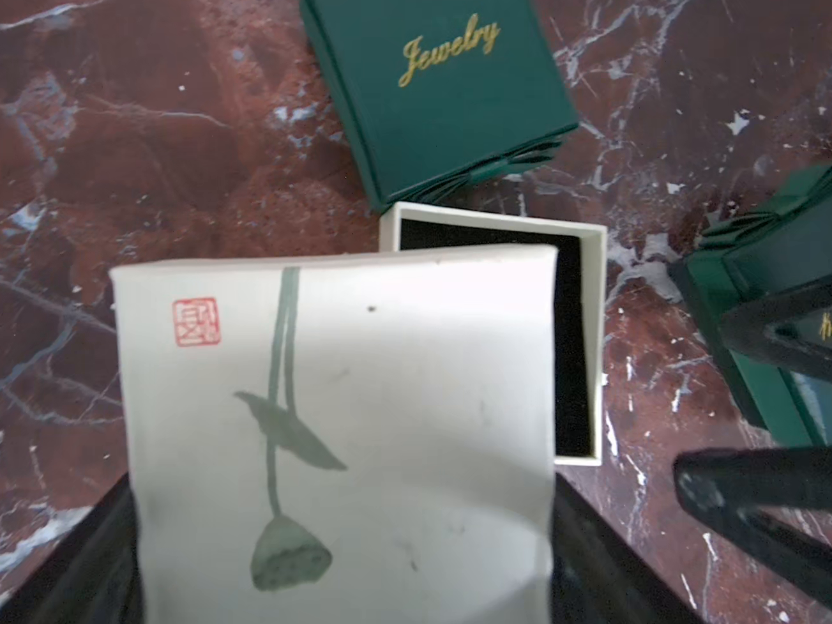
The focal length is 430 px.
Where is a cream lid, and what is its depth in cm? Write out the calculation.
Position in the image: (331, 379)
Opposite edges: (126, 442), (553, 442)
Apparent size = 553 - 126 = 427 px
True size ≈ 8.4 cm
Depth = focal length * true size / apparent size = 430 * 8.4 / 427 = 8.5 cm
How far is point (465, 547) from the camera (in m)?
0.085
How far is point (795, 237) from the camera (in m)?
0.175
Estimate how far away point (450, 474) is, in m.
0.084
